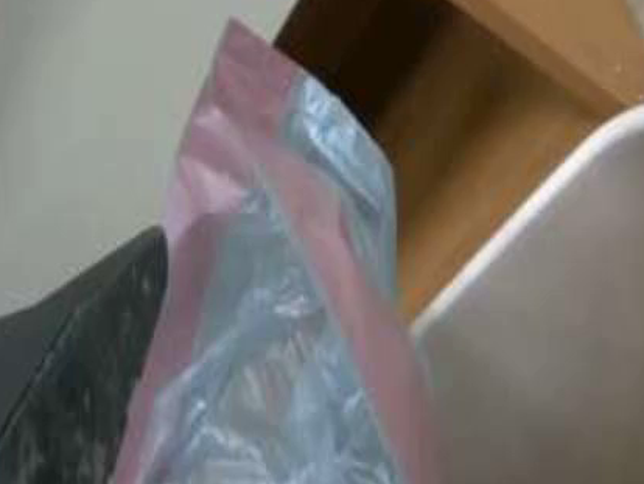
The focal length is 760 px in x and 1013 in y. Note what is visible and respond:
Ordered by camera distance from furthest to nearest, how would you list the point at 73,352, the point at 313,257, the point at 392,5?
1. the point at 392,5
2. the point at 313,257
3. the point at 73,352

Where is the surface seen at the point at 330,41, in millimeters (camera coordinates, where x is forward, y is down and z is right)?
(824, -164, 12)

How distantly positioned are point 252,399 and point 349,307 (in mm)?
28

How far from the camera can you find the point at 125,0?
39.5 cm

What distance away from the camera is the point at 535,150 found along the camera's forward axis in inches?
20.98

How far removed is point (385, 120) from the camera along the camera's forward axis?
28.35 inches

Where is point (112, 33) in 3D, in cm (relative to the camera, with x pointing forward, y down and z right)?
(40.6, -8.2, -10.7)

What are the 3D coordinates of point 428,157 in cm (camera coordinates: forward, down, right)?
(64.6, -5.4, 9.3)

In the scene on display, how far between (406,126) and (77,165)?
1.047 feet

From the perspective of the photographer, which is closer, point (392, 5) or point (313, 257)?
point (313, 257)

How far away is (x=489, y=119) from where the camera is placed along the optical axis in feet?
1.92

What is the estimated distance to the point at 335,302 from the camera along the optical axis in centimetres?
19.0

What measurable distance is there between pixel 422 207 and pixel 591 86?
0.21m

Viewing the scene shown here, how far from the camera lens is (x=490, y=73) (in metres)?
0.60

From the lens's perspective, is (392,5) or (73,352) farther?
(392,5)

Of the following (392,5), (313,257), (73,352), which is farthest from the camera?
(392,5)

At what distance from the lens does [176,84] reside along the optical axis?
431 mm

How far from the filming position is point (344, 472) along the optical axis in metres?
0.18

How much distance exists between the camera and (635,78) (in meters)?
0.50

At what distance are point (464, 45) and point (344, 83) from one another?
0.632 feet
